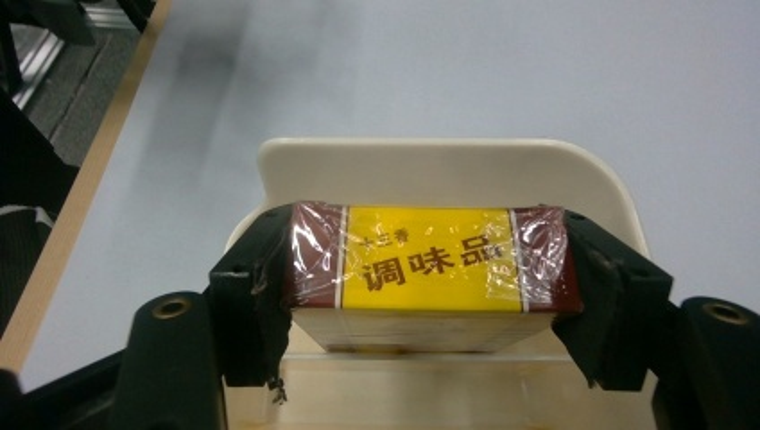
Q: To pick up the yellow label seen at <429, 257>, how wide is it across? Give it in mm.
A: approximately 17 millimeters
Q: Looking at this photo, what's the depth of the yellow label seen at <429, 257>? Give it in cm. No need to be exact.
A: approximately 7 centimeters
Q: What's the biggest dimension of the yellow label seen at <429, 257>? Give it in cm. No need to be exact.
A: approximately 3 centimeters
